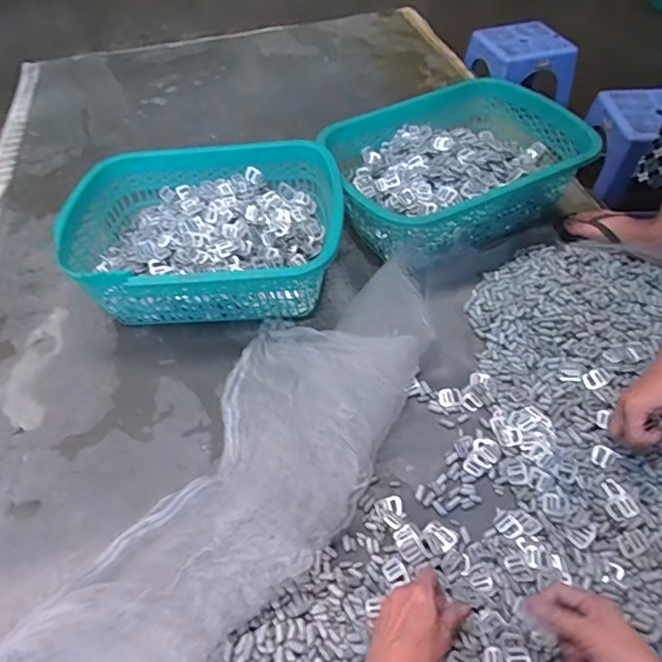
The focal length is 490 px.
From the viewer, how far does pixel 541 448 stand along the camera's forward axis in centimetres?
66.2

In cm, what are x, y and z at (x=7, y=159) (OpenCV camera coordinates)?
(-84.0, -44.6, 127.7)

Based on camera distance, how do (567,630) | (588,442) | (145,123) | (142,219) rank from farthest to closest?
(145,123) > (142,219) > (588,442) > (567,630)

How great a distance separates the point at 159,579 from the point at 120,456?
0.226 meters

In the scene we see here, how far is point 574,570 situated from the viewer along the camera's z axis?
587mm

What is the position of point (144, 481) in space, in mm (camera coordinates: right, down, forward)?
(-259, 210, 684)

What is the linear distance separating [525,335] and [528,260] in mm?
171

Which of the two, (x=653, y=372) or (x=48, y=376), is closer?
(x=653, y=372)

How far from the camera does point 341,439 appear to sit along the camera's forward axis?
627mm

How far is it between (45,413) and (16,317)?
0.246 meters

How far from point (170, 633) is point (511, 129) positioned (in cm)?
105.8

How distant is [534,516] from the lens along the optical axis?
2.074 ft

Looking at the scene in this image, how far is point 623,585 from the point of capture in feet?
1.859

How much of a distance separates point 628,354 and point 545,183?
0.323m

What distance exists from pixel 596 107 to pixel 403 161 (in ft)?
1.900

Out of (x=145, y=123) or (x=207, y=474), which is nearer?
(x=207, y=474)

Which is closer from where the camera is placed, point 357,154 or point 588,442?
point 588,442

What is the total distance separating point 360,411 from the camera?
64.9cm

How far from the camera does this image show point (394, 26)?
162.5 cm

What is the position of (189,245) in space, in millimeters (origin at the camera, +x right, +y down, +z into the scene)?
(-237, -143, 826)

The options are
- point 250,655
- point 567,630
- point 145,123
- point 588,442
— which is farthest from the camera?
point 145,123

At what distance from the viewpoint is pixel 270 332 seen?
2.598ft

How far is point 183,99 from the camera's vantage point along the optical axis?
142.1 cm
